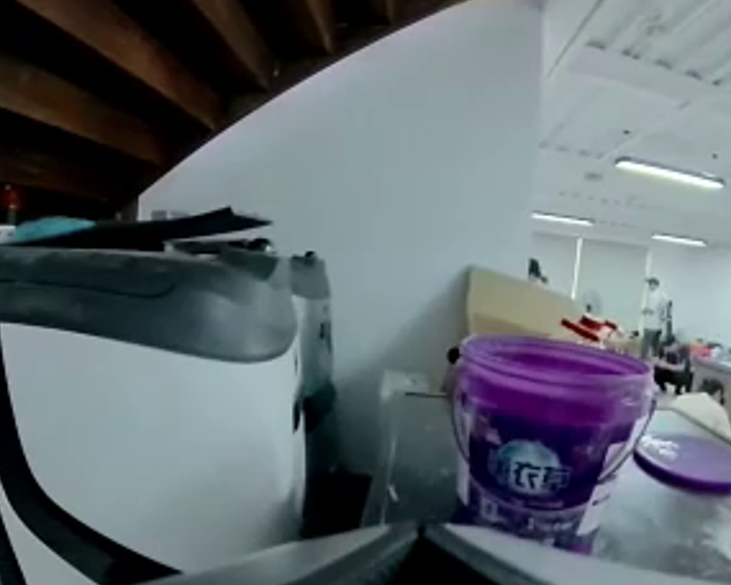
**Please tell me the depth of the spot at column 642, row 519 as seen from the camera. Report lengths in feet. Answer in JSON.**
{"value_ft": 0.9}

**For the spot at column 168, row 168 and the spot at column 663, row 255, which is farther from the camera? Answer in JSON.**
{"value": "spot at column 663, row 255"}

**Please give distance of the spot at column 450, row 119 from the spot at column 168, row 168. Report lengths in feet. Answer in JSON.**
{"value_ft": 3.9}

